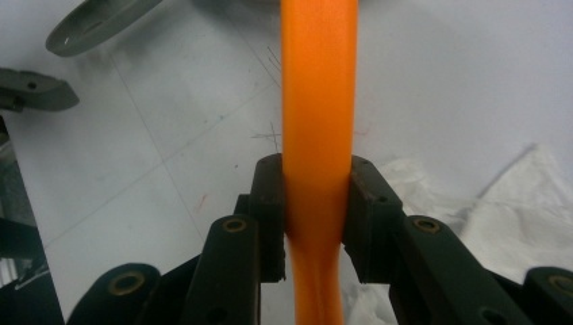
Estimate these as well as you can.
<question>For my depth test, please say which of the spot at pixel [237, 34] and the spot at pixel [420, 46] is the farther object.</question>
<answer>the spot at pixel [237, 34]</answer>
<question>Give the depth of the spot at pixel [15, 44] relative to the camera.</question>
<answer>25.4 cm</answer>
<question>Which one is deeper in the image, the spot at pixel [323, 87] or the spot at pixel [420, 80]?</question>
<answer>the spot at pixel [420, 80]</answer>
